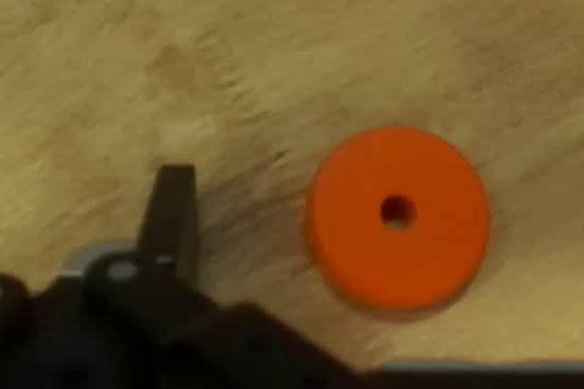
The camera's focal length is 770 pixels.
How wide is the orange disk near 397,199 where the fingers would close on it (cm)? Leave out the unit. 3.7
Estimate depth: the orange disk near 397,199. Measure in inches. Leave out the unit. 6.3
